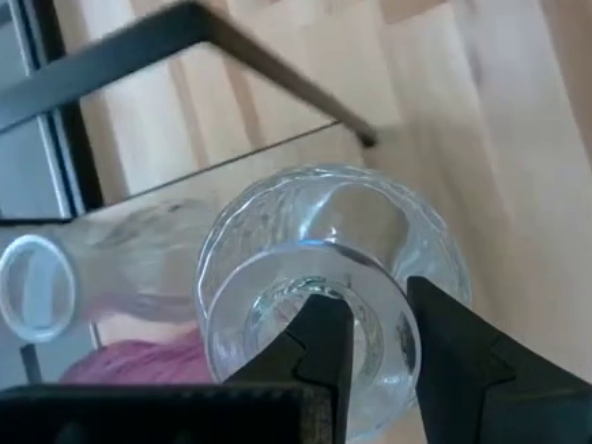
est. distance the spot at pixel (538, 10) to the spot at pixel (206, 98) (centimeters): 21.3
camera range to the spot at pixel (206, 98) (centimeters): 31.1
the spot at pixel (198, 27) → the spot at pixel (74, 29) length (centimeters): 31.2
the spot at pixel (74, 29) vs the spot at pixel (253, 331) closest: spot at pixel (253, 331)
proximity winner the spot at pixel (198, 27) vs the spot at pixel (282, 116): spot at pixel (198, 27)
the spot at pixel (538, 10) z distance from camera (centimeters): 22.5
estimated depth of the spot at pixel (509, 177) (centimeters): 23.5
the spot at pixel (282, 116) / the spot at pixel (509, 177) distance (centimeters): 14.5
